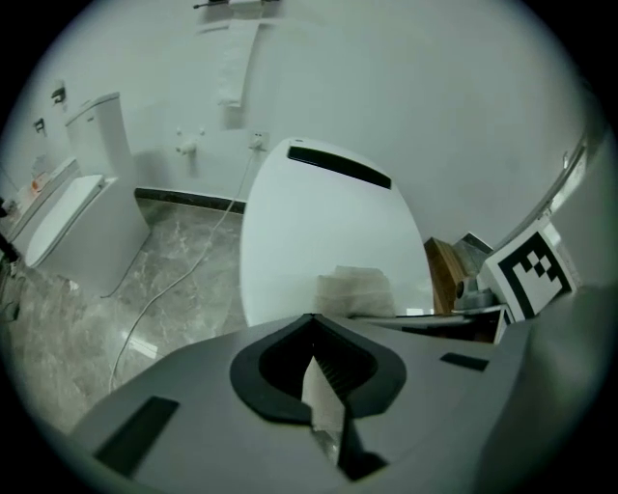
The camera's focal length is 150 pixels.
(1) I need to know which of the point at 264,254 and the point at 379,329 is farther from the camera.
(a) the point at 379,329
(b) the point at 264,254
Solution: b
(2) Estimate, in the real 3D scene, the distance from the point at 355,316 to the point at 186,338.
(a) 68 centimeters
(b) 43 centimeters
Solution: a
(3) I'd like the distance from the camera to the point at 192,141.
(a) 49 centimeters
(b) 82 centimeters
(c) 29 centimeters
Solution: a
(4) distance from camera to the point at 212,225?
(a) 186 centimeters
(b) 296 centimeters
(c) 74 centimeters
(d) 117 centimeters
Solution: c
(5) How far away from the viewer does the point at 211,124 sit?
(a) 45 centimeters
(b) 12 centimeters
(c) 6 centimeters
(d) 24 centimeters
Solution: a
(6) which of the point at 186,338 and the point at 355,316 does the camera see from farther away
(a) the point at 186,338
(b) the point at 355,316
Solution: a
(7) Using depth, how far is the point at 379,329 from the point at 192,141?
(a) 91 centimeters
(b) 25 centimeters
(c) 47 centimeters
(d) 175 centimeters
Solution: a
